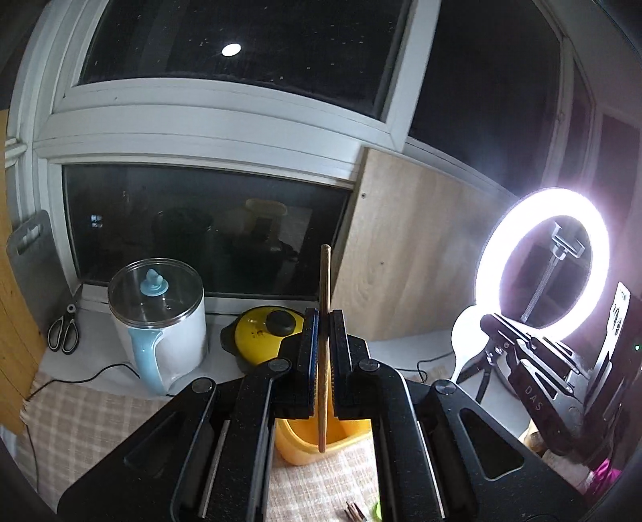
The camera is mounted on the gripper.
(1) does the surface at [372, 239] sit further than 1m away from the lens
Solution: no
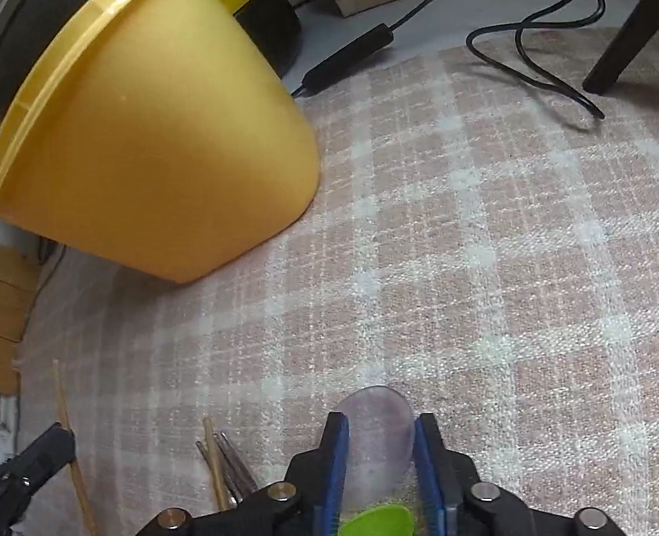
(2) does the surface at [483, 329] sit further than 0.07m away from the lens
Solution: yes
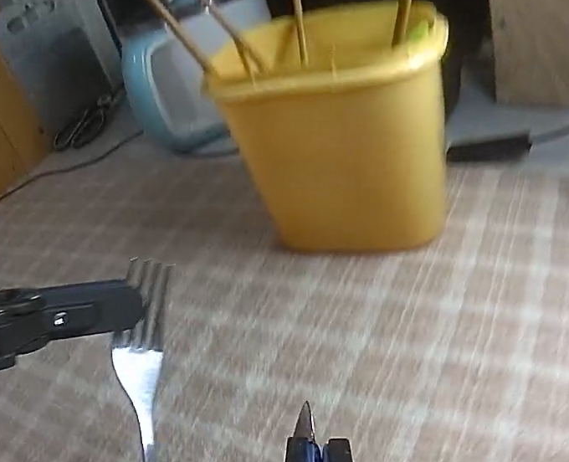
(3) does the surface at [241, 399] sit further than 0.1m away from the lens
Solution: yes
